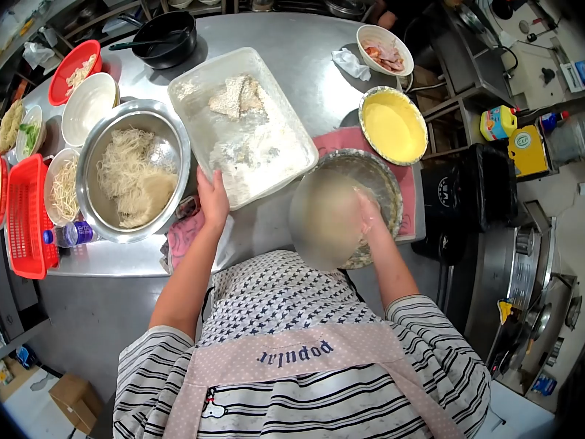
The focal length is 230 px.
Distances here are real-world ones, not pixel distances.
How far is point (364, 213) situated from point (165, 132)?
1.798 feet

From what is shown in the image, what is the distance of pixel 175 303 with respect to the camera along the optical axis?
0.307m

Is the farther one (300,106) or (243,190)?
(300,106)

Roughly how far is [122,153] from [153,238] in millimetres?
243

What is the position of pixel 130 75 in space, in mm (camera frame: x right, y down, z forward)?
(-535, -471, 479)

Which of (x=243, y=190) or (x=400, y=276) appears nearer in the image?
(x=400, y=276)

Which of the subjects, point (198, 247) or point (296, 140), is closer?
point (198, 247)

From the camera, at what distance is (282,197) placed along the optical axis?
22.99 inches

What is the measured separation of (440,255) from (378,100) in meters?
1.120

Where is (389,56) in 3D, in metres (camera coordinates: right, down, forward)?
(0.327, -0.531, 0.544)

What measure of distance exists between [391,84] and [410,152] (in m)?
0.265

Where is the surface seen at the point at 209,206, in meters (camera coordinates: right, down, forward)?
(-0.165, -0.024, 0.426)

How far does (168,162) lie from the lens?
51.1 centimetres

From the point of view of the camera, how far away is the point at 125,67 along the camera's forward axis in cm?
46.9

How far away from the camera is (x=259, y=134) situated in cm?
54.8

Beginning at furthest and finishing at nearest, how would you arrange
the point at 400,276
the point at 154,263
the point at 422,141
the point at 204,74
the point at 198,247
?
the point at 422,141 → the point at 154,263 → the point at 204,74 → the point at 400,276 → the point at 198,247

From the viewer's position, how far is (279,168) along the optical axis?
559 millimetres

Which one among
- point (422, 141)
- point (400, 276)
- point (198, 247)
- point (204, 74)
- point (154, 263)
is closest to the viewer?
point (198, 247)

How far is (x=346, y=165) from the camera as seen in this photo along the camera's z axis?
57.0 centimetres

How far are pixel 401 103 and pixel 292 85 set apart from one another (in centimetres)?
34.8

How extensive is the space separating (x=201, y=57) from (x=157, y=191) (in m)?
0.484

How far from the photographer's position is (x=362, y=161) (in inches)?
21.18

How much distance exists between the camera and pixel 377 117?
60.4cm
